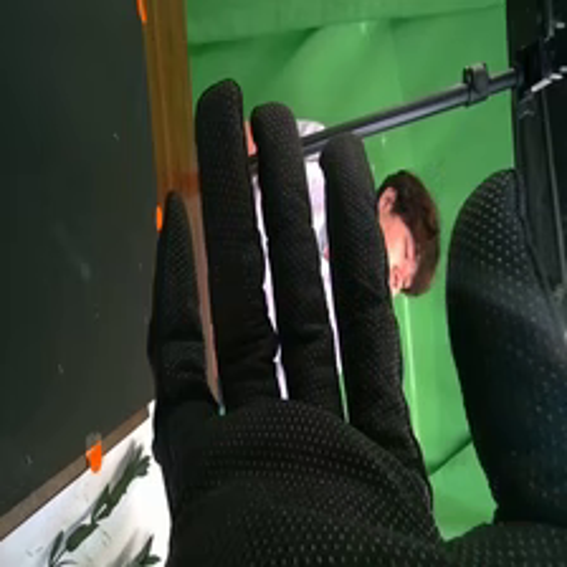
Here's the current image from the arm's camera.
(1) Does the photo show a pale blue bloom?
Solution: No
(2) what depth is point [548, 99] at
Report lengths in centimeters. Tell me briefly.
Solution: About 210.3 centimeters from the camera.
